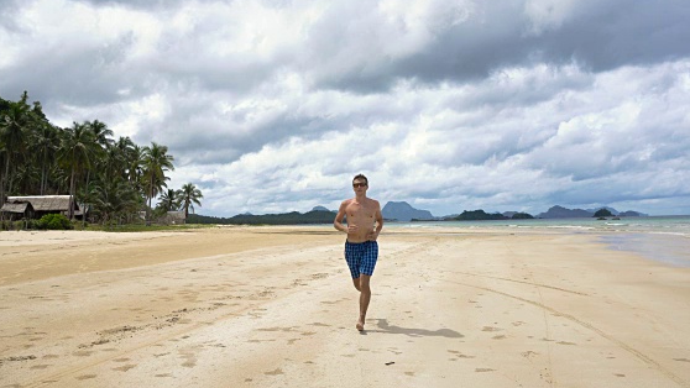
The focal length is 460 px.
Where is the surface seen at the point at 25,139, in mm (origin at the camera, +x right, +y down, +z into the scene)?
(-34164, -5867, 49959)

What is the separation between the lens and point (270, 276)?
10.3 meters

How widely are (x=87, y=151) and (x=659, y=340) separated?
58.7 metres

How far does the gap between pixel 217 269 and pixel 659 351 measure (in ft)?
29.9

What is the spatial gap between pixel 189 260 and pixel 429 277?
7294mm

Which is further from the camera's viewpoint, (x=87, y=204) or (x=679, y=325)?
(x=87, y=204)

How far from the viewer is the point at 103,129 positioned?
6278cm

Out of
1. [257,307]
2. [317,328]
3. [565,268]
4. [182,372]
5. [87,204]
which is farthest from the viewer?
[87,204]

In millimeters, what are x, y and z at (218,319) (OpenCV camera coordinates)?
(-1640, 1630, 5978)

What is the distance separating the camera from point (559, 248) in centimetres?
1922

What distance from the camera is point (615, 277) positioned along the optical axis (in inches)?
398

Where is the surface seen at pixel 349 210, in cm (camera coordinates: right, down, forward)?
(6, 21, 582)

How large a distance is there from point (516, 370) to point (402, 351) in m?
1.10

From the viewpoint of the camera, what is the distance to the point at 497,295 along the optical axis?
7740 millimetres

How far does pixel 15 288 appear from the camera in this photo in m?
8.15

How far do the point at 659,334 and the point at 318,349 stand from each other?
12.9 ft

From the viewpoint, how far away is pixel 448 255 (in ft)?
52.2

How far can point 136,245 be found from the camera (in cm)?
2034

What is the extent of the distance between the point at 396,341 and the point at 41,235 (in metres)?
29.5

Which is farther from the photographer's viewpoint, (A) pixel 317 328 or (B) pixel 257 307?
(B) pixel 257 307

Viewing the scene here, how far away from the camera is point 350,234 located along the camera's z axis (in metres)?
5.76

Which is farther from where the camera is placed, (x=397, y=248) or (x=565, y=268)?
(x=397, y=248)

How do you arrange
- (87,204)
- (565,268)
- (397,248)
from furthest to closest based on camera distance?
(87,204), (397,248), (565,268)
